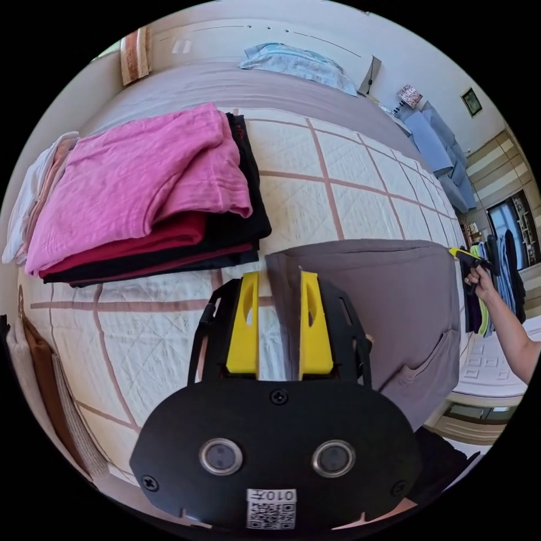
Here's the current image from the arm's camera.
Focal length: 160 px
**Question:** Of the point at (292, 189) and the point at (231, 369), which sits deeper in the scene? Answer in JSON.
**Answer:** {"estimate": "point at (292, 189)"}

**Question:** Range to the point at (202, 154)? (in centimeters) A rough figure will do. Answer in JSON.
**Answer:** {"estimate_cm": 10}

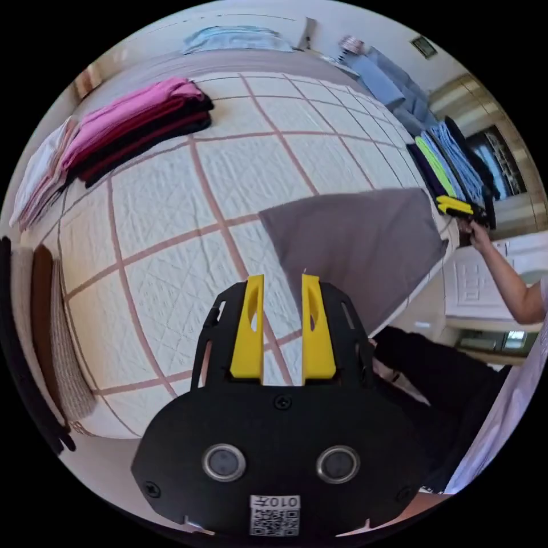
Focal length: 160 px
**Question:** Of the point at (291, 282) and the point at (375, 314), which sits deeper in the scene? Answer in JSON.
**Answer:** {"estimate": "point at (375, 314)"}

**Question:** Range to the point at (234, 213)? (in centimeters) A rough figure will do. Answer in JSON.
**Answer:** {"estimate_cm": 23}

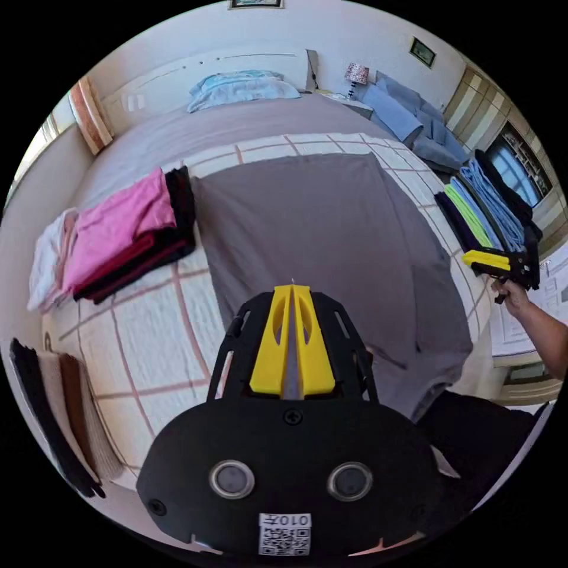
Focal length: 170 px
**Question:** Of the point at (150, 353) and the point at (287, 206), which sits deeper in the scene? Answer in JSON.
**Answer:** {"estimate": "point at (287, 206)"}

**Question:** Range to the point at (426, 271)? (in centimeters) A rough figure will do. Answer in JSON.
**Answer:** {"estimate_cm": 32}

